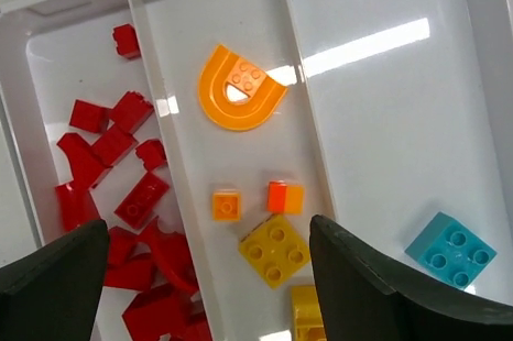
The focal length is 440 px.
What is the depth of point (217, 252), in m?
0.27
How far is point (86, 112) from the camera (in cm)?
24.7
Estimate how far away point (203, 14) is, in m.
0.25
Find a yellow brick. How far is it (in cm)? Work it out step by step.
Position in the image: (273, 249)
Opposite edges: (256, 227), (293, 272)
Apparent size = √((293 − 256)² + (272 − 227)²) = 58 px
Real size ≈ 3.2 cm
Depth = focal length × real size / apparent size = 440 × 3.2 / 58 = 24.3 cm
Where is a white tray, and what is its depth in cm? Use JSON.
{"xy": [399, 123], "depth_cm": 25.1}
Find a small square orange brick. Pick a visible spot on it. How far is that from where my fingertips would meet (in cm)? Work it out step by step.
Where the fingertips would meet: pixel (208, 226), depth ≈ 14.9 cm
Small square orange brick: pixel (225, 200), depth ≈ 25.5 cm
Forward = object depth − fingertip depth = 25.5 − 14.9 = 10.6 cm
Right of the fingertips ≈ 0.6 cm
Down from the fingertips ≈ -0.1 cm
Straight-line distance = √(forward² + right² + down²) = √(10.6² + 0.6² + (-0.1)²) = 10.6 cm
